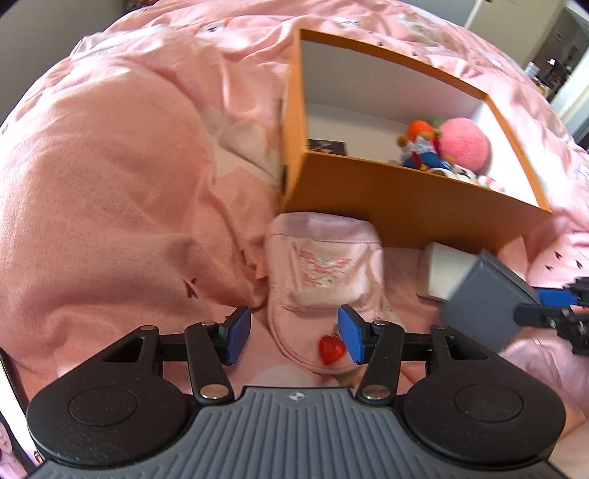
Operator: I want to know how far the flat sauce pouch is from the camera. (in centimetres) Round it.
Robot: no flat sauce pouch visible
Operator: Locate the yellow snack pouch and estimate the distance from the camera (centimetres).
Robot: no yellow snack pouch in view
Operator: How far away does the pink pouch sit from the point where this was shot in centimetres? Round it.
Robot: 20
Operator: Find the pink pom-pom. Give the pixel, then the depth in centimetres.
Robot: (x=465, y=146), 29 cm
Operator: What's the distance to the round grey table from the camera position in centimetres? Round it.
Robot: not in view
